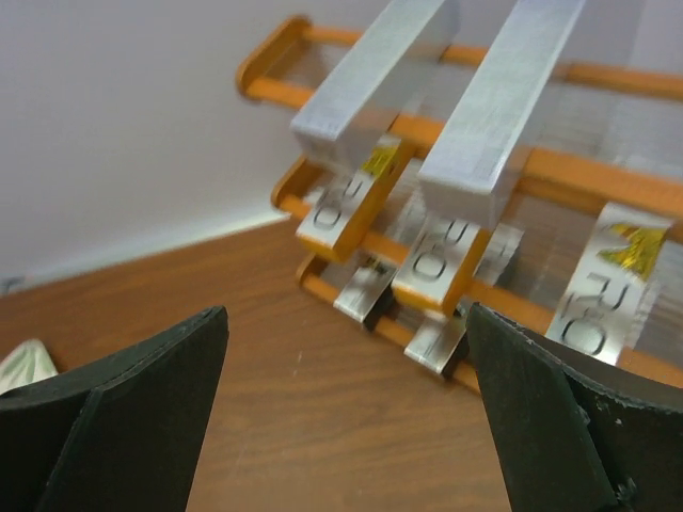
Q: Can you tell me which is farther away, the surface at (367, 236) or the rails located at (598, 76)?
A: the surface at (367, 236)
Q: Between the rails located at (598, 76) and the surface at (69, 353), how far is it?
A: around 81.8 cm
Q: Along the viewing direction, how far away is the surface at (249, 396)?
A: around 56.2 cm
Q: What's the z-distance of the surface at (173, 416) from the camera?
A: around 10.5 cm
